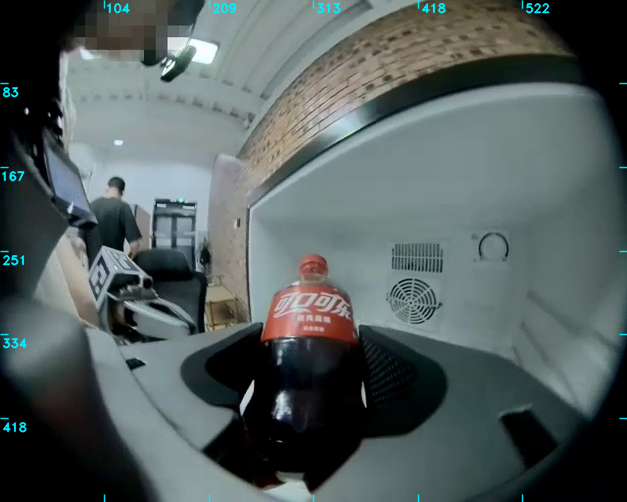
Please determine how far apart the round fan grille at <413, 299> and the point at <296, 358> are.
About 8.8 in.

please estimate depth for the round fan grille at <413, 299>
About 8.2 in.

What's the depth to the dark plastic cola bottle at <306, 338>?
About 3.2 in.

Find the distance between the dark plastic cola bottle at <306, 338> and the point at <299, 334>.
About 0.2 in.

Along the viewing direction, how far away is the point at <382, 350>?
About 2.8 in.

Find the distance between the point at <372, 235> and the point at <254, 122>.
About 75.0 in.

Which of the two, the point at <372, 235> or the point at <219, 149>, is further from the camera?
The point at <219, 149>.

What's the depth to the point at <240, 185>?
About 57.5 in.

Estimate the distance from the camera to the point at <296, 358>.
About 3.0 in.

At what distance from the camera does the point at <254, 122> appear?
About 50.5 in.

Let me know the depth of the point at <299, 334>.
About 3.3 in.

